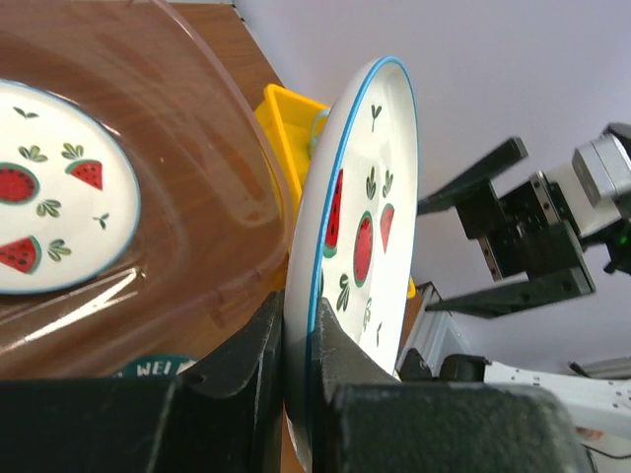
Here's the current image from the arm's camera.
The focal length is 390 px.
Question: How much distance separates the camera from the surface at <30, 231>?
(a) 33 centimeters
(b) 20 centimeters
Answer: (a) 33 centimeters

Question: Depth estimate for the surface at <65, 152>, please.
(a) 56 centimeters
(b) 25 centimeters
(c) 37 centimeters
(d) 84 centimeters
Answer: (c) 37 centimeters

Question: If I'm looking through this camera, how far away is the surface at <495, 102>?
(a) 118 centimeters
(b) 20 centimeters
(c) 36 centimeters
(d) 65 centimeters
Answer: (d) 65 centimeters

